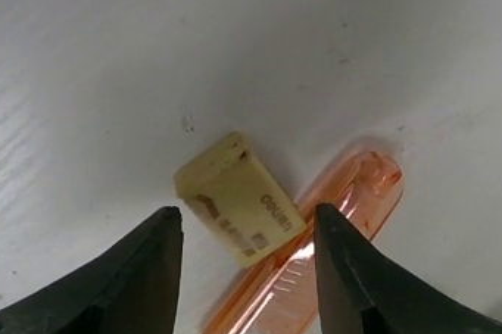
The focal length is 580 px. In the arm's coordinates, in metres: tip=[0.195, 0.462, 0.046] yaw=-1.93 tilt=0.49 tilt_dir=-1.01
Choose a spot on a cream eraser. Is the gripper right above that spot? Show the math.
Cream eraser: at (227, 187)
Spot straight below the gripper: (240, 204)
Error right in the image ≈ -0.002 m
Error up in the image ≈ 0.006 m
Image right, in the arm's axes = (cos(yaw), sin(yaw)) = (cos(-1.93), sin(-1.93)) = (-0.352, -0.936)
Image up, in the arm's axes = (-sin(yaw), cos(yaw)) = (0.936, -0.352)
Move = error right × image right + error up × image up = -0.002 × (-0.352, -0.936) + 0.006 × (0.936, -0.352) = (0.006, 0.000) m
Target = tip + move = (0.195, 0.462) + (0.006, 0.000) = (0.201, 0.462) m
Distance to move = √(0.006² + 0.000²) = 0.006 m
Lined up (within 0.02 m)? 0.006 < 0.02, so yes
